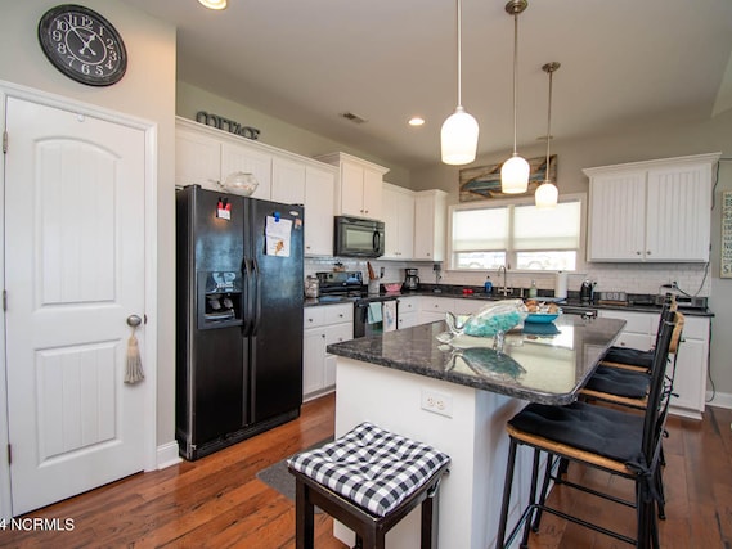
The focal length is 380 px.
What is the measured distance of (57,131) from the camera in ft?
6.40

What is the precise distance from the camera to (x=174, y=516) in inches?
75.1

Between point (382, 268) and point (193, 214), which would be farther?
point (382, 268)

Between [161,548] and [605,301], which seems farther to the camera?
[605,301]

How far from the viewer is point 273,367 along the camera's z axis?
2898mm

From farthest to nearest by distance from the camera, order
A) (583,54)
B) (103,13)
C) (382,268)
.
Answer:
(382,268) → (583,54) → (103,13)

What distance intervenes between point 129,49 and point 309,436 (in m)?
2.75

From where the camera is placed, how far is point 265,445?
267cm

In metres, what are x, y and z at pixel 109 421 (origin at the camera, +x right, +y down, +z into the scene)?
(-1.46, 0.84, 2.17)

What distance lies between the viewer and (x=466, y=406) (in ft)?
4.31

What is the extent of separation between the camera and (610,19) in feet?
7.11

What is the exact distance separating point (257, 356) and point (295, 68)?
2169 mm

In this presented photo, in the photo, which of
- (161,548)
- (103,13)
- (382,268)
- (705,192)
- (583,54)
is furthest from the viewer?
(382,268)

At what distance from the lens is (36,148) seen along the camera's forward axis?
1888 millimetres

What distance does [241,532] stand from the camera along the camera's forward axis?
5.91 feet

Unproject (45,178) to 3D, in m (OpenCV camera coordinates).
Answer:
(-1.61, -0.49, 1.92)

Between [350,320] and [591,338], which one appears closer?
[591,338]

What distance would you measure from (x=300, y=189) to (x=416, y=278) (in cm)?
249

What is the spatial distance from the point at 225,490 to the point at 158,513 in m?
0.33

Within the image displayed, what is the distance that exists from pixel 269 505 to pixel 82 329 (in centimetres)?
138

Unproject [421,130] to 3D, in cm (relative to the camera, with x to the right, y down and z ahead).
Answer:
(60, -155, 403)

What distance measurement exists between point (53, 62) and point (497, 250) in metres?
4.50

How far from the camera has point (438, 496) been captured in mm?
1396
